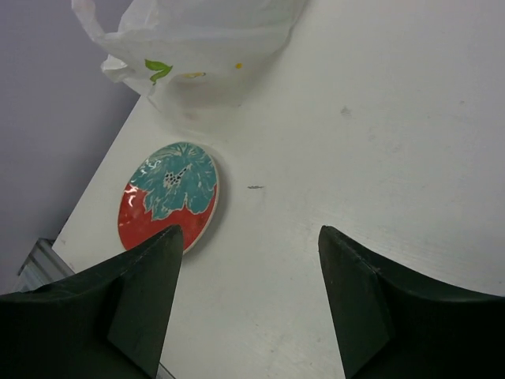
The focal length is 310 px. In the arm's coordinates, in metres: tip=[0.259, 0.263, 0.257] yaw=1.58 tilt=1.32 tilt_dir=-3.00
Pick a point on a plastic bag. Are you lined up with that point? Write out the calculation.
Plastic bag: at (193, 41)
Going straight down, the gripper lands at: (353, 289)
Gap right in the picture: about -0.145 m
Gap up in the picture: about 0.324 m
Picture right, in the arm's axes = (cos(yaw), sin(yaw)) = (cos(1.58), sin(1.58)) = (-0.009, 1.000)
Picture up, in the arm's axes = (-sin(yaw), cos(yaw)) = (-1.000, -0.009)
Move = gap right * picture right + gap up * picture up = -0.145 * (-0.009, 1.000) + 0.324 * (-1.000, -0.009) = (-0.323, -0.148) m
Target = tip + move = (0.259, 0.263) + (-0.323, -0.148) = (-0.064, 0.115) m
Distance to move = sqrt((-0.323)^2 + (-0.148)^2) = 0.355 m
Lined up (within 0.02 m)? 0.355 >= 0.02, so no
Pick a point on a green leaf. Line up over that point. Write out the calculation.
Green leaf: at (155, 66)
Going straight down, the gripper lands at: (353, 289)
Gap right in the picture: about -0.201 m
Gap up in the picture: about 0.294 m
Picture right, in the arm's axes = (cos(yaw), sin(yaw)) = (cos(1.58), sin(1.58)) = (-0.009, 1.000)
Picture up, in the arm's axes = (-sin(yaw), cos(yaw)) = (-1.000, -0.009)
Move = gap right * picture right + gap up * picture up = -0.201 * (-0.009, 1.000) + 0.294 * (-1.000, -0.009) = (-0.292, -0.204) m
Target = tip + move = (0.259, 0.263) + (-0.292, -0.204) = (-0.033, 0.059) m
Distance to move = sqrt((-0.292)^2 + (-0.204)^2) = 0.356 m
Lined up before moving (within 0.02 m)? 0.356 >= 0.02, so no
